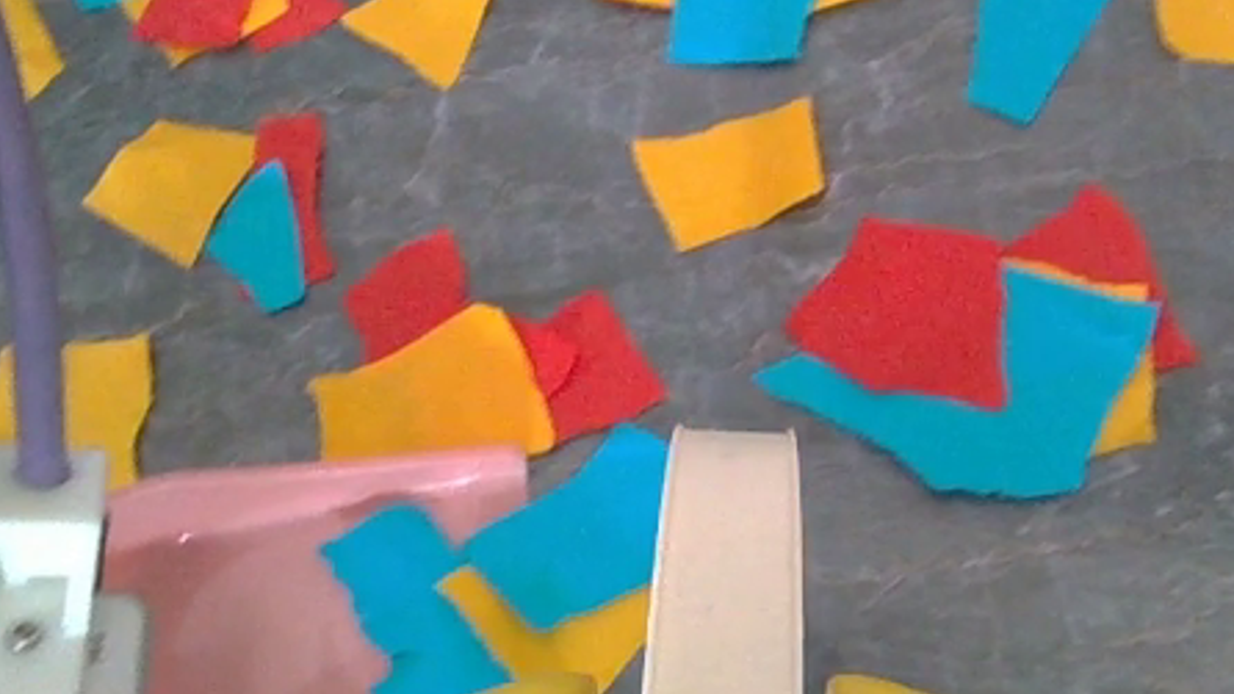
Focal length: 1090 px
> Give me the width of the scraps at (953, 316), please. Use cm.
5.6
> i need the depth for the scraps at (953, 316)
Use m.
0.307
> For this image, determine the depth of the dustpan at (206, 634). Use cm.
29.8
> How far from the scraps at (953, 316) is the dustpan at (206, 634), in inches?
8.9
